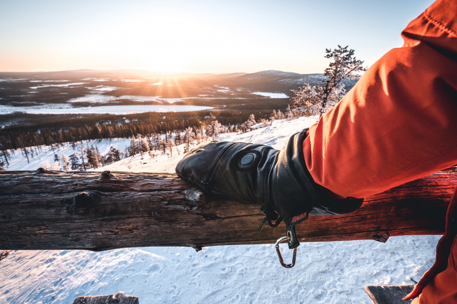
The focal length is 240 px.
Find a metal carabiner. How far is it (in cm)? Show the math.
Position in the image: (280, 252)
Opposite edges: (280, 237), (290, 267)
Span in the image = sqrt((290 - 280)^2 + (267 - 237)^2) = 32 px
Physical span: about 4.8 cm
Distance = focal length * physical span / span in the image = 240 * 4.8 / 32 = 36.0 cm
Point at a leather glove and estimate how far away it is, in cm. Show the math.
Position in the image: (262, 180)
Opposite edges: (185, 156), (354, 209)
Span in the image = sqrt((354 - 185)^2 + (209 - 156)^2) = 177 px
Physical span: about 27.9 cm
Distance = focal length * physical span / span in the image = 240 * 27.9 / 177 = 37.8 cm
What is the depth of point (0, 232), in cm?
42.2
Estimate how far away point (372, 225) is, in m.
0.440
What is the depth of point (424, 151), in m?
0.243
